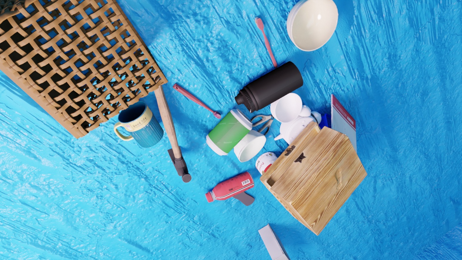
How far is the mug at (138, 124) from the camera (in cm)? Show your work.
Edges: (129, 105), (154, 145)
Real size across the view ≈ 12.7 cm
Size in the image = √((154 - 129)² + (145 - 105)²) = 47 px
Focal length ≈ 330 px
Distance from the camera = focal length × real size / size in the image = 330 × 12.7 / 47 = 89.2 cm
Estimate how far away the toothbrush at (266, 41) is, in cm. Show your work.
Edges: (256, 17), (277, 66)
Real size across the view ≈ 15.6 cm
Size in the image = √((277 - 256)² + (66 - 17)²) = 53 px
Distance from the camera = focal length × real size / size in the image = 330 × 15.6 / 53 = 97.1 cm
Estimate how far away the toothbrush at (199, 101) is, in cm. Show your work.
Edges: (173, 84), (221, 117)
Real size across the view ≈ 16.9 cm
Size in the image = √((221 - 173)² + (117 - 84)²) = 58 px
Distance from the camera = focal length × real size / size in the image = 330 × 16.9 / 58 = 96.2 cm
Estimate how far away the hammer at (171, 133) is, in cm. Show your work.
Edges: (155, 89), (185, 182)
Real size across the view ≈ 27.5 cm
Size in the image = √((185 - 155)² + (182 - 89)²) = 98 px
Distance from the camera = focal length × real size / size in the image = 330 × 27.5 / 98 = 92.6 cm
